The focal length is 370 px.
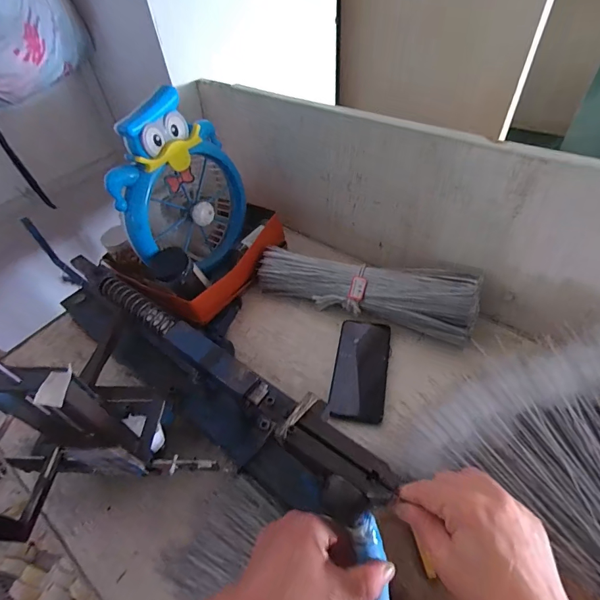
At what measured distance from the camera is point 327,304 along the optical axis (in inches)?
24.02

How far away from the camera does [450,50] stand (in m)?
1.200

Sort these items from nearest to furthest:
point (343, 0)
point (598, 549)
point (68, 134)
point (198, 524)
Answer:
point (598, 549) → point (198, 524) → point (68, 134) → point (343, 0)

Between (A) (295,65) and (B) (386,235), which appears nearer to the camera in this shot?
(B) (386,235)

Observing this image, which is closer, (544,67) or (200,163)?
(200,163)

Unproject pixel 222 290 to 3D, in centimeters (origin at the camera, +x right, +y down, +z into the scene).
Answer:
(-12.9, -1.6, 61.6)

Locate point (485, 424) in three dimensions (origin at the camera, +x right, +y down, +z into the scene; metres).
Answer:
(0.206, 0.138, 0.412)

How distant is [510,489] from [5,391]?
47.2 centimetres

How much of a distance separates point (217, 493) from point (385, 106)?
1.319 m

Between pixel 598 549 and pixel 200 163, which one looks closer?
pixel 598 549

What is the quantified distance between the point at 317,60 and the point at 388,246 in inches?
21.68

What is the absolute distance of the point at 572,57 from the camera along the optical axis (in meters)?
1.784

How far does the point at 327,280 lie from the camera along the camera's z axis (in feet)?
2.008

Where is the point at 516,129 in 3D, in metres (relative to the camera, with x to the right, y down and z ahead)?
(1.215, -0.960, 2.083)

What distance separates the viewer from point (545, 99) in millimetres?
1937

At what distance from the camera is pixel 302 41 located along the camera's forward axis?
2.750 ft

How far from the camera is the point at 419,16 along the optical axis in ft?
3.719

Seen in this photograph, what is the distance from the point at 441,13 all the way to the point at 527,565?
4.602ft

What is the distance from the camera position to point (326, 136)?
58.1 centimetres

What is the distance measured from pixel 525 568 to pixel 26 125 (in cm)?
94.4

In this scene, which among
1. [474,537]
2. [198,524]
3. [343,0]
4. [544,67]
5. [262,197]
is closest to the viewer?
[474,537]

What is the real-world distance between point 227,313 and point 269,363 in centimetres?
12.0

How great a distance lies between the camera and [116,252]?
657mm
